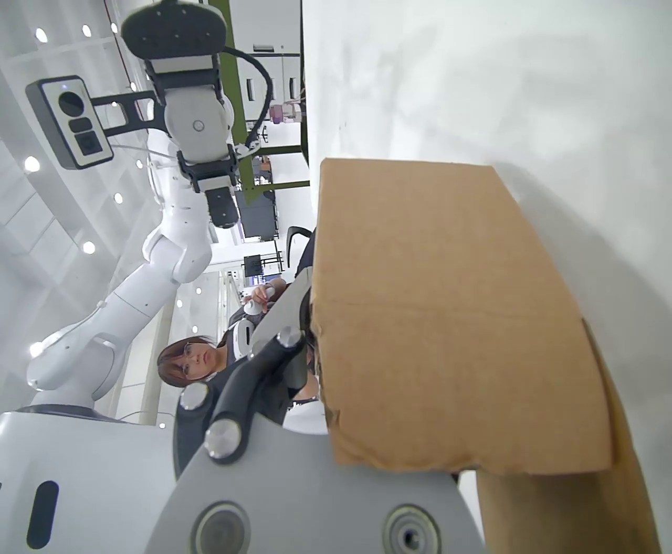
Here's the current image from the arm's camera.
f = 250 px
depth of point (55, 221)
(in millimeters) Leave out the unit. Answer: 3631
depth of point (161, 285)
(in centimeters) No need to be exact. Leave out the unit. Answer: 46
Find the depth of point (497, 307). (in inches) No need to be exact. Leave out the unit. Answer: 3
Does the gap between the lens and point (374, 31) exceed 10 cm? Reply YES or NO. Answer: YES
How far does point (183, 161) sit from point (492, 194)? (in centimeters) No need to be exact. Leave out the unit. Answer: 22
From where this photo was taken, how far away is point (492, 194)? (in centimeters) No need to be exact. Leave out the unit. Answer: 10
